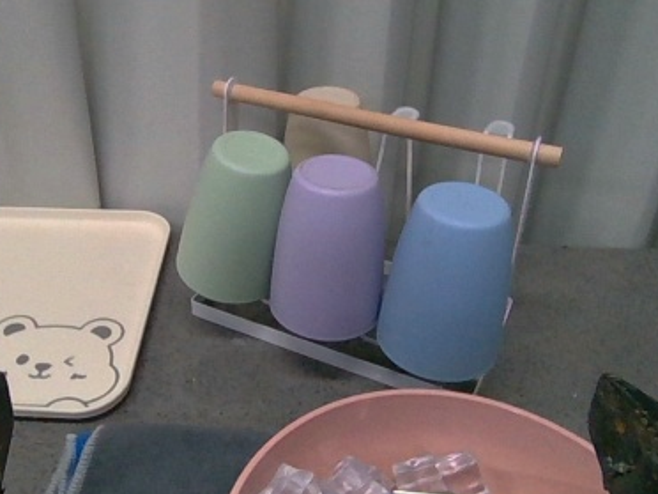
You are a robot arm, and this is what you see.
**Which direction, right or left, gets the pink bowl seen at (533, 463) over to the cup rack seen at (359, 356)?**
left

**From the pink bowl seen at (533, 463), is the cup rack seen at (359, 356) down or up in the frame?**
up

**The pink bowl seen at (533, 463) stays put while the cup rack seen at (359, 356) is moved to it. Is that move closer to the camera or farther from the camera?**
closer

